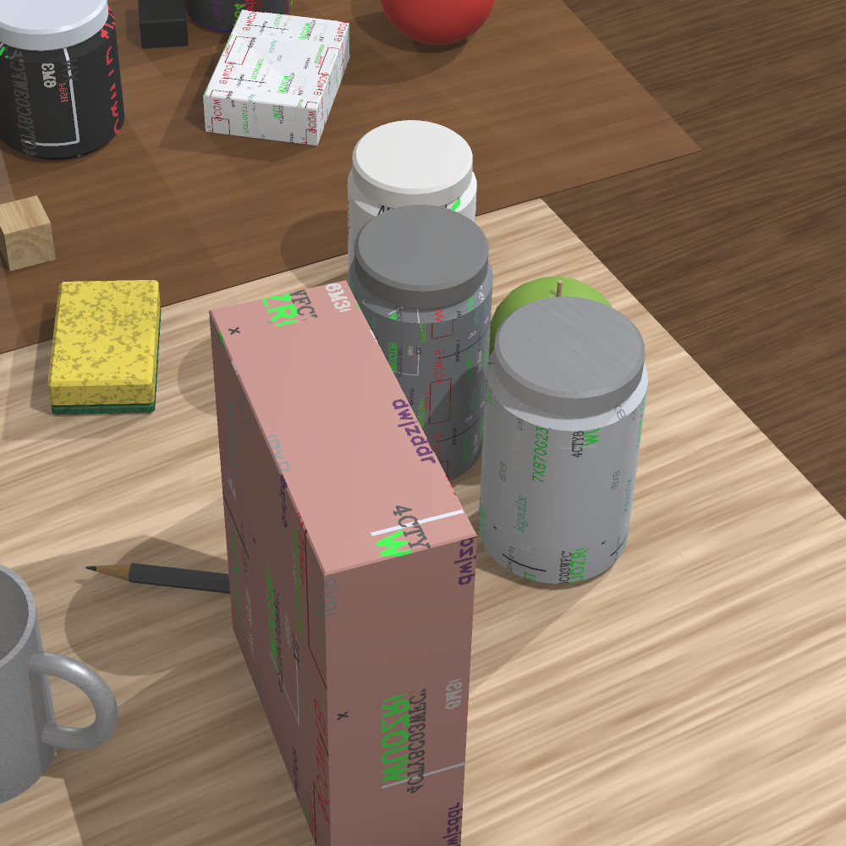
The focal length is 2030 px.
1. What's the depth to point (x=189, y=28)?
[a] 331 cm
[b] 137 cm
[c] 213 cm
[b] 137 cm
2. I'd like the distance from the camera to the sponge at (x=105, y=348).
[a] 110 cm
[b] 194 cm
[a] 110 cm
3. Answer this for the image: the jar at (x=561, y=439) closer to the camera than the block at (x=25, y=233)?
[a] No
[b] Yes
[b] Yes
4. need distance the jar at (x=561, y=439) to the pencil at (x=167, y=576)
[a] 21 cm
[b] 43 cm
[a] 21 cm
